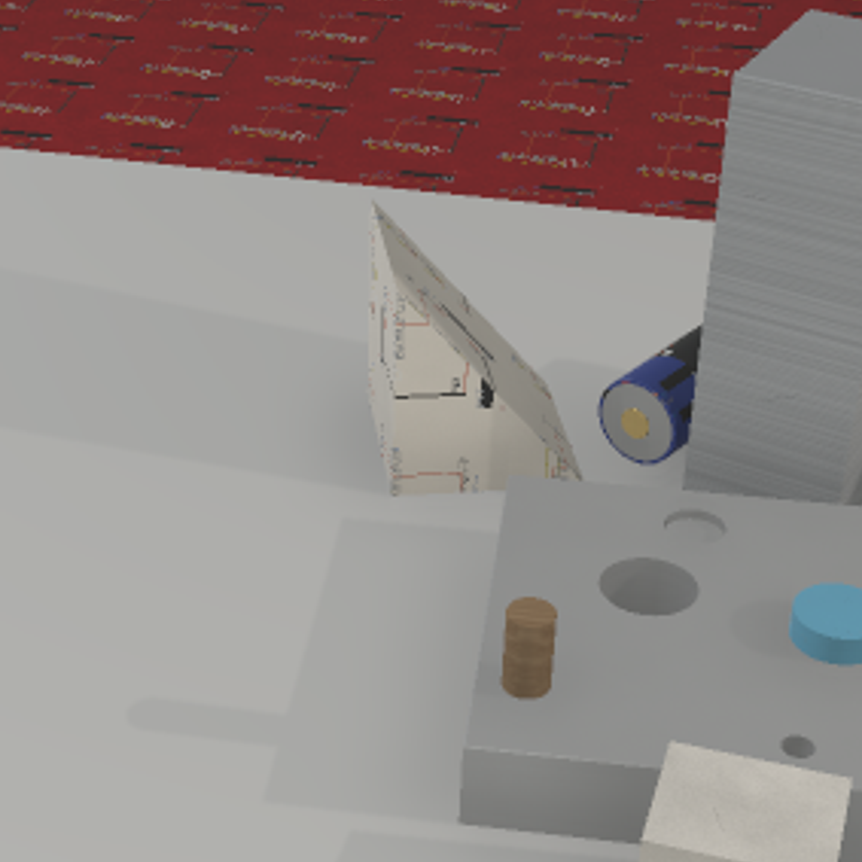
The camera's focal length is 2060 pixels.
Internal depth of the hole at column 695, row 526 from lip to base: 0.3 cm
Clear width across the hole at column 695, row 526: 2.0 cm
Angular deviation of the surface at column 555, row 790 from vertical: 0°
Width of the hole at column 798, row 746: 1.0 cm
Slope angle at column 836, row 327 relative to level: 90°
